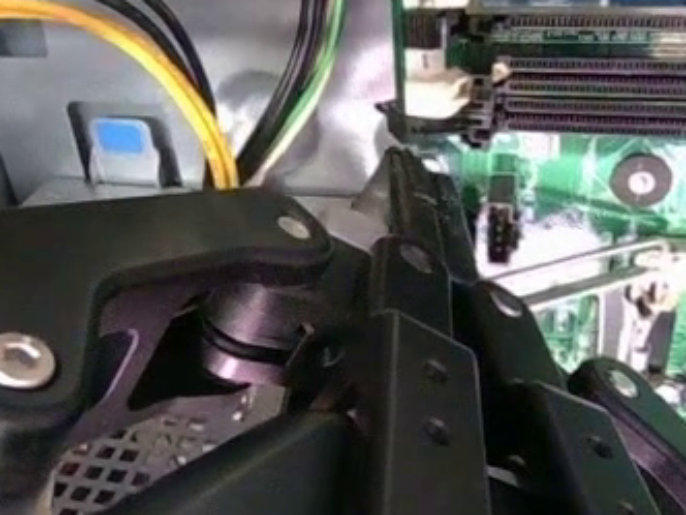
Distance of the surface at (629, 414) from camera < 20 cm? yes
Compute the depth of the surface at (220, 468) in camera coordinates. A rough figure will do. 8 cm or so.
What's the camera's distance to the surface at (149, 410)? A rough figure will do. It's 10 cm away.
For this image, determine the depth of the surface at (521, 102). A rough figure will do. Estimated at 16 cm.
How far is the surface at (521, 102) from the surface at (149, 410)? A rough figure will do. Close to 9 cm.
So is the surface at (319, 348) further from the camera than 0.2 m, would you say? no
